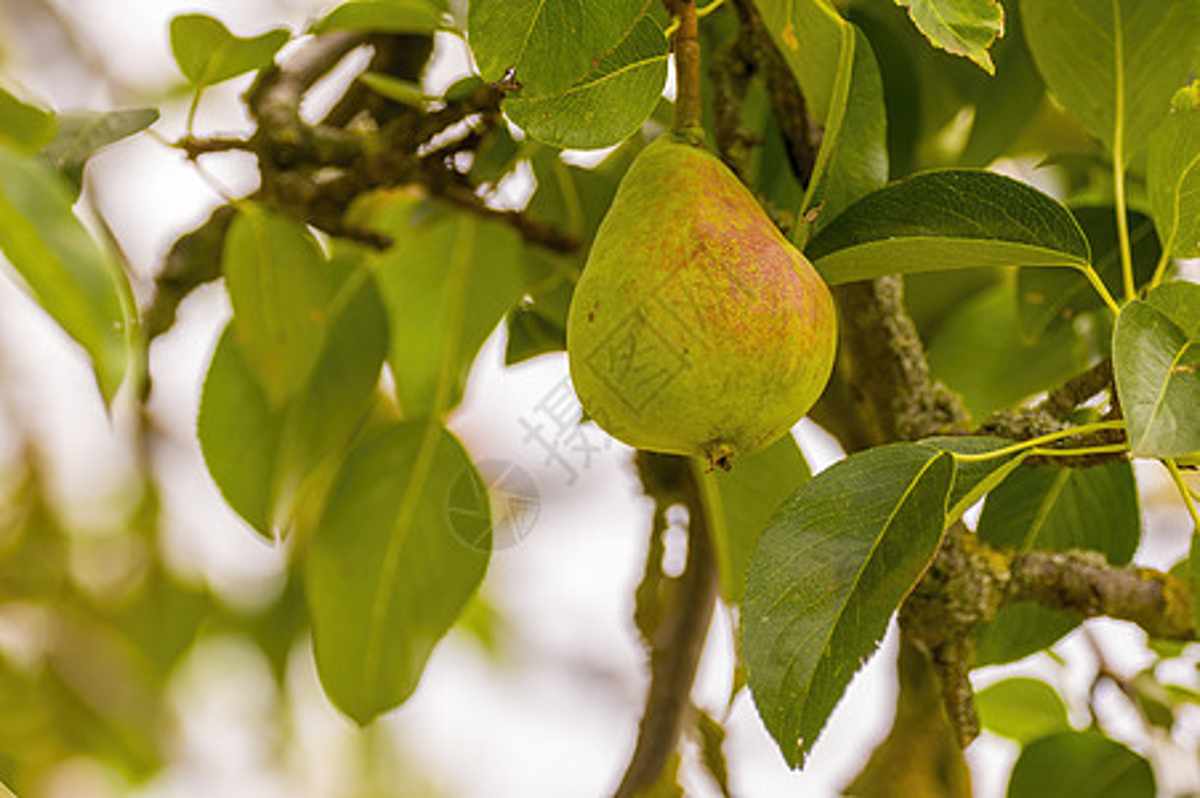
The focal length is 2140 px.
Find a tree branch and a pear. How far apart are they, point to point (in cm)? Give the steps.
Tree branch: at (884, 373), depth ≈ 61.2 cm
Pear: at (695, 315), depth ≈ 46.9 cm
Gap across the image ≈ 6.1 cm
Depth gap = 61.2 − 46.9 = 14.3 cm
Straight-line distance = √(gap across the image² + depth gap²) = √(6.1² + 14.3²) = 15.5 cm
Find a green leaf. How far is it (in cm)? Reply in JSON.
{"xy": [836, 581], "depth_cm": 49.1}
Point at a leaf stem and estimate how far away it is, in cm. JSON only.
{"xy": [1047, 440], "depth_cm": 52.8}
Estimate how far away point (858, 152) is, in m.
0.533
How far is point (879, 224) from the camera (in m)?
0.502
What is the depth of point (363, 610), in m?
0.688
